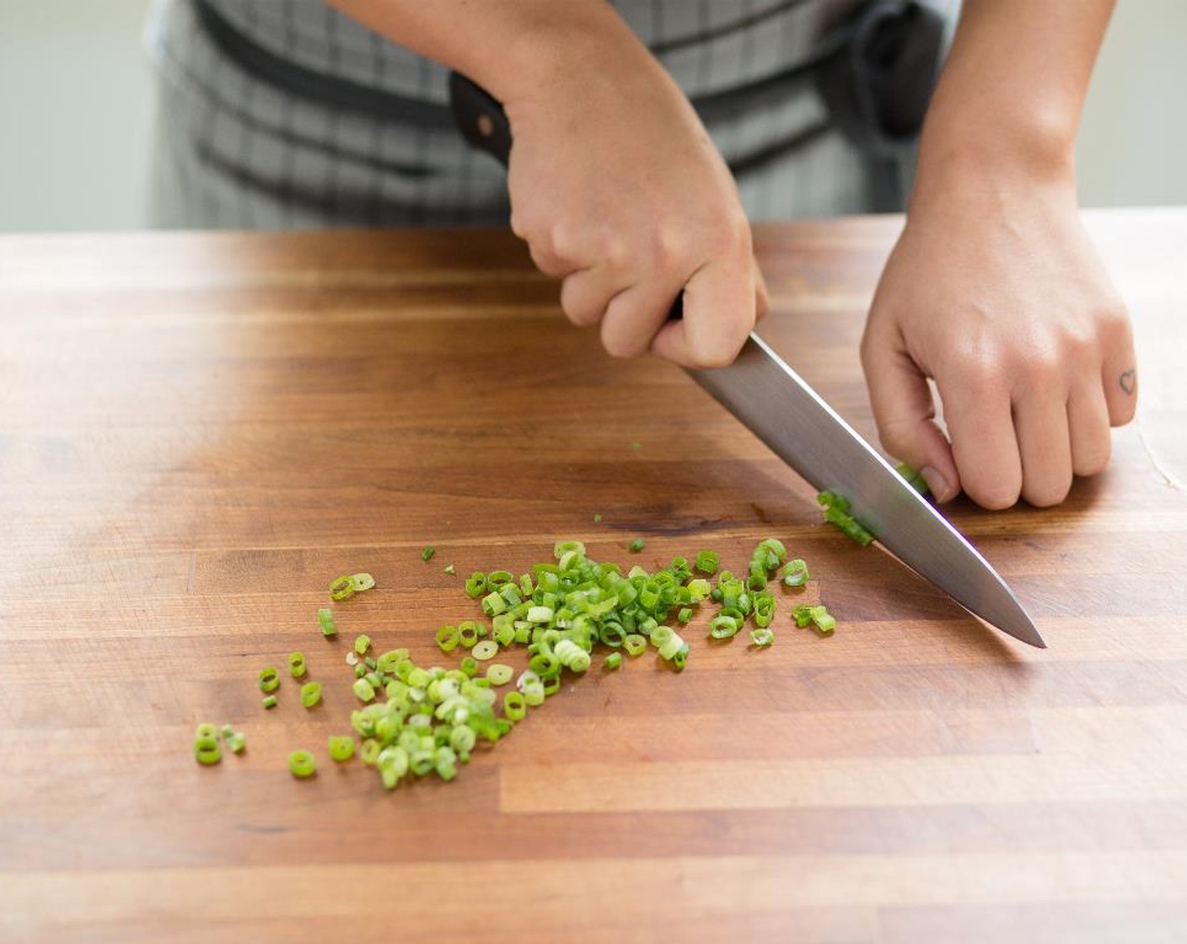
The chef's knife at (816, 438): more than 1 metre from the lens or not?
nope
